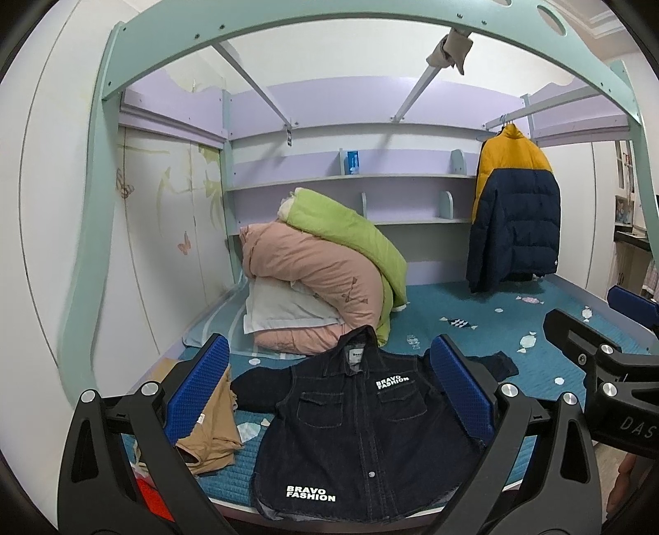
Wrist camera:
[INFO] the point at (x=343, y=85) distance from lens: 113.1 cm.
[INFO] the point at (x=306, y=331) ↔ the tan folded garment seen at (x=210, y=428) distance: 48.1 cm.
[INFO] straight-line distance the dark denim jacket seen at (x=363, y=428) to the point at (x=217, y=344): 56.5 cm.
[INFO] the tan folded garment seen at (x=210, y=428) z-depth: 41.3 cm.
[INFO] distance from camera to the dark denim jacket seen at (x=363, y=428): 51.9 cm.
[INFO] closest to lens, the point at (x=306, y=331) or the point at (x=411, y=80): The point at (x=306, y=331).
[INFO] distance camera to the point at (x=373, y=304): 83.7 cm.
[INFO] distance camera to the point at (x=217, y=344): 10.4 cm.
